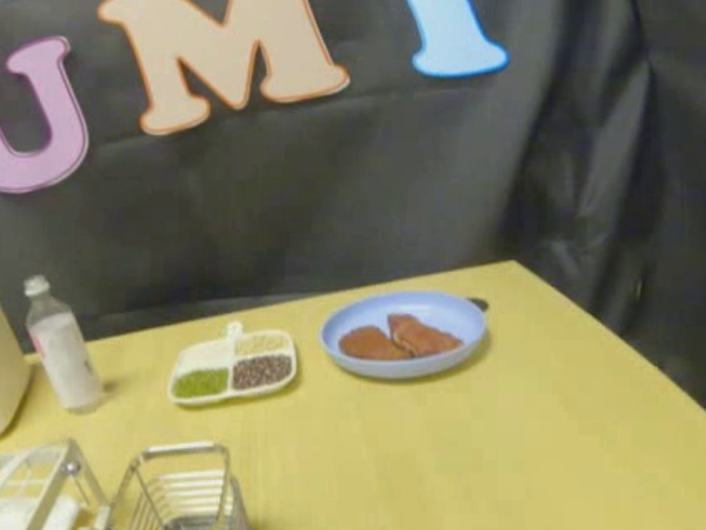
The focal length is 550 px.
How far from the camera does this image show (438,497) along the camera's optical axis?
406 millimetres

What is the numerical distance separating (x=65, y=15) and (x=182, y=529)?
931 millimetres

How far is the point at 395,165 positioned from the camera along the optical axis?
900 millimetres

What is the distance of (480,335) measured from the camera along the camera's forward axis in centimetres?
61.6

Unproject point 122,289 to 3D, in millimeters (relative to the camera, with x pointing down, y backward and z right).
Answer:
(41, -932, -416)

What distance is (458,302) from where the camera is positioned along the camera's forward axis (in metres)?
0.70

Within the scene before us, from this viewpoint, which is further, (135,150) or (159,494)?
(135,150)

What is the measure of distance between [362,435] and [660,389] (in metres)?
0.33

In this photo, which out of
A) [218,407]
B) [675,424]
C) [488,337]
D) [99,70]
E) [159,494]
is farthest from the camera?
[99,70]

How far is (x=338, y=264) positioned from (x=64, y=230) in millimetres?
495

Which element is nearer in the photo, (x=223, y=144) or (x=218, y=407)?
(x=218, y=407)

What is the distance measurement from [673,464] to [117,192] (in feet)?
2.99

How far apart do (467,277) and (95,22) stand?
0.78 metres

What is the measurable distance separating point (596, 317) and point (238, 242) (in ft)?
2.22

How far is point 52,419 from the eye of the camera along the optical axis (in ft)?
1.94

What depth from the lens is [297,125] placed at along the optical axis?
878mm

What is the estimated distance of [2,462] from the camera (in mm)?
379

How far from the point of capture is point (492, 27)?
2.783 ft

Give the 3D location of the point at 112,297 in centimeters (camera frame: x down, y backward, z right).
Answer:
(5.9, -93.3, -43.8)

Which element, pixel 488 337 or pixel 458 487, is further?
pixel 488 337

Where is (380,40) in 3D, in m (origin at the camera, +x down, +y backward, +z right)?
(-0.434, -0.850, 0.069)

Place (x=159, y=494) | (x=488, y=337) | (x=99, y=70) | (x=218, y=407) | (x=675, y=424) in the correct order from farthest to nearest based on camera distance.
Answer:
(x=99, y=70)
(x=488, y=337)
(x=218, y=407)
(x=675, y=424)
(x=159, y=494)

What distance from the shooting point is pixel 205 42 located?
0.82 metres
